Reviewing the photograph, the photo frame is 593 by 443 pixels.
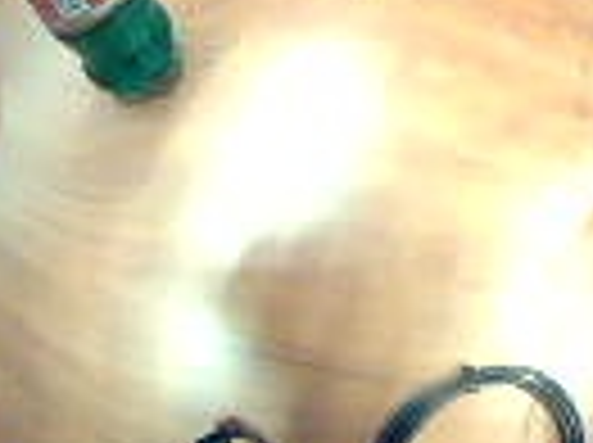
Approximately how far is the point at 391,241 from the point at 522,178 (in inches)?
4.67

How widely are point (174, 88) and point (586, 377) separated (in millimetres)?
396

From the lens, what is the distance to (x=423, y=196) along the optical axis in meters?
0.232

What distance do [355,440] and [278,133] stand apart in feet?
0.704

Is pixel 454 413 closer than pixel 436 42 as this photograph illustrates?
Yes

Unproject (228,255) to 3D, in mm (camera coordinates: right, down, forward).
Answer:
(-45, 22, 239)

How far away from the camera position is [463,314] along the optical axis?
218 mm

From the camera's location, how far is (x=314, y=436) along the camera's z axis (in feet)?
0.716

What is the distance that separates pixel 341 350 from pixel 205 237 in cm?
11.3

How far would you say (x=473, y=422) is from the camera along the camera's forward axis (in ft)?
0.684

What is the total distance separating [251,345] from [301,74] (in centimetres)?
19.2

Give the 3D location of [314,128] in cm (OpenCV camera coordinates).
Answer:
(1.1, -6.5, 24.7)

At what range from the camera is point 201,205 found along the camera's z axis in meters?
0.246

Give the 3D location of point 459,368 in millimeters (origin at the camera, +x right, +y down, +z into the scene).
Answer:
(102, 107, 213)

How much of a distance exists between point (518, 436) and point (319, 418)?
0.147 m

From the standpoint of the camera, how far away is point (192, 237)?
0.797ft

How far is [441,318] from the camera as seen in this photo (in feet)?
0.720

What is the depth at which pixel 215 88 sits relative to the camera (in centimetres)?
25.9

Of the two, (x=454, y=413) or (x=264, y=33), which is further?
(x=264, y=33)

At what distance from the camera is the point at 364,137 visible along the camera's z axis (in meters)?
0.243
